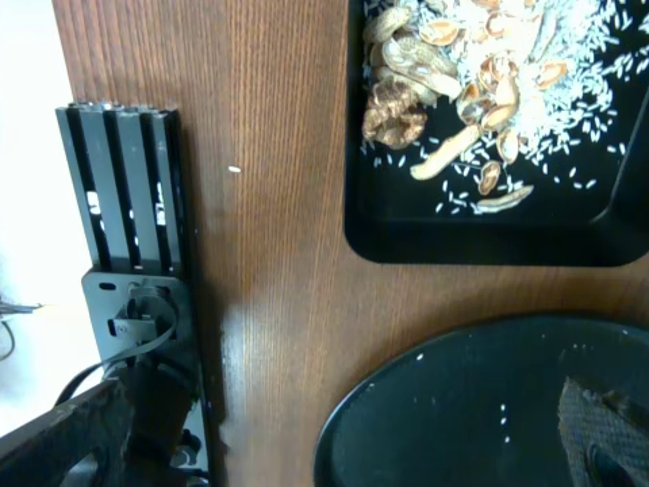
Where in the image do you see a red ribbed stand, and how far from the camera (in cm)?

I can't see the red ribbed stand here.

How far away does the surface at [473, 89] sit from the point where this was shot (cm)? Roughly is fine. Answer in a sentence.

The depth is 24 centimetres.

